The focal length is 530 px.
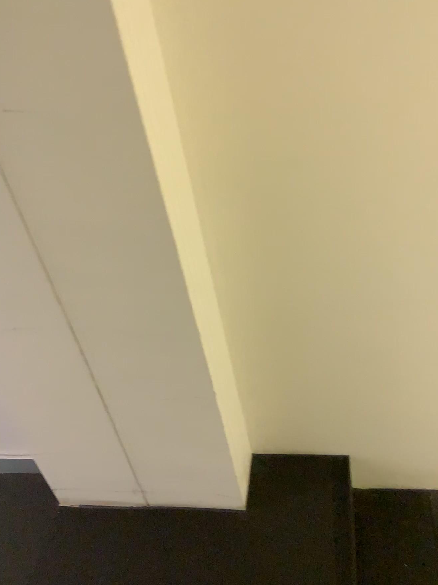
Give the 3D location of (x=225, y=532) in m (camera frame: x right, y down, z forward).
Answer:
(0.02, 0.65, 1.46)

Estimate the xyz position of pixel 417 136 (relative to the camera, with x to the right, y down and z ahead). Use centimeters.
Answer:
(38, -29, 100)

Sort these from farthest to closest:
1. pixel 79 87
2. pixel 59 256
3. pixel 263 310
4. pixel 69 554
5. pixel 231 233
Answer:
pixel 69 554, pixel 263 310, pixel 231 233, pixel 59 256, pixel 79 87

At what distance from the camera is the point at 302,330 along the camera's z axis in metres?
1.33

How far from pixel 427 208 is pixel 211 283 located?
506mm

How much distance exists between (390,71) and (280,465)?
1.13 meters

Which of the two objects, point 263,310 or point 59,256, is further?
point 263,310

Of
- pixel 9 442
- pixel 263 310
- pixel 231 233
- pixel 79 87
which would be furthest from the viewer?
pixel 9 442

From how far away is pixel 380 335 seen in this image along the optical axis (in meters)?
1.30

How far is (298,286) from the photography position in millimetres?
1250

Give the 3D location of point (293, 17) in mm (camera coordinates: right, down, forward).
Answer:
(128, -474, 905)

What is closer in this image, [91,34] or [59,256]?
[91,34]

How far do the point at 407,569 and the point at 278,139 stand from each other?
1211 mm

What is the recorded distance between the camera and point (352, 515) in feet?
5.24

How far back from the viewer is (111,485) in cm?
153

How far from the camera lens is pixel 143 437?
1379mm

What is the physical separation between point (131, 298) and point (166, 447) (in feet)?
1.61

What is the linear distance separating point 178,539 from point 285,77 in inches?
47.6

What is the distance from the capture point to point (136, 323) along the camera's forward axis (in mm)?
1138

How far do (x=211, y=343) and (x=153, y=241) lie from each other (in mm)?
349

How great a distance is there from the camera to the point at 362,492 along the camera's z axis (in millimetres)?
1659

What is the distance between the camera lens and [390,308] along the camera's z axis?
125cm
